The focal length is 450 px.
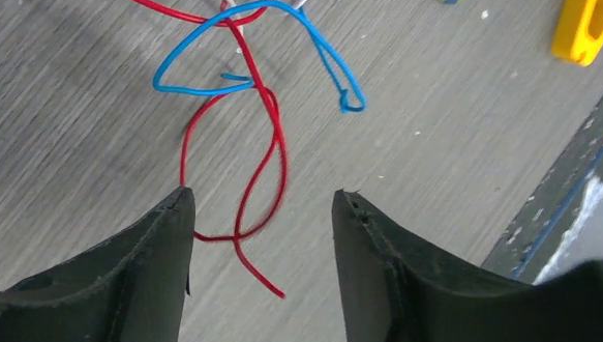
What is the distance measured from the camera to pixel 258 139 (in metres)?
0.205

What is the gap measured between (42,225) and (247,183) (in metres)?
0.087

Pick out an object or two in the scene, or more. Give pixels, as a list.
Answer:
- blue strand (253,3)

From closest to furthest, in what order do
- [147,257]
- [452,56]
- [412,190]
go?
[147,257] → [452,56] → [412,190]

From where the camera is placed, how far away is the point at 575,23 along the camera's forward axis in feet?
1.006

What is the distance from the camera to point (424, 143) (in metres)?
0.279

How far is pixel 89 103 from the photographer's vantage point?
6.10 inches

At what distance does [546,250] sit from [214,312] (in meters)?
0.360

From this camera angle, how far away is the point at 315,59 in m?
0.206

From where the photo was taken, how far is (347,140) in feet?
0.783

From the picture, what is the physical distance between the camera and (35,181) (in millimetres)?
155

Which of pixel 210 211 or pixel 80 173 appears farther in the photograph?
pixel 210 211

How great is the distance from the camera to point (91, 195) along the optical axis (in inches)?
6.64

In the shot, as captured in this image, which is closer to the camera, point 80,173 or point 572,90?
point 80,173

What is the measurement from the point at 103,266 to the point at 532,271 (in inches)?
17.96

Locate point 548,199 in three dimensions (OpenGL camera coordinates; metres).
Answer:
(0.223, -0.025, -0.416)

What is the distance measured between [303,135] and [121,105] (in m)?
0.089

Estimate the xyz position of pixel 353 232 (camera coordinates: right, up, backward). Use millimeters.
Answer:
(13, -15, -114)
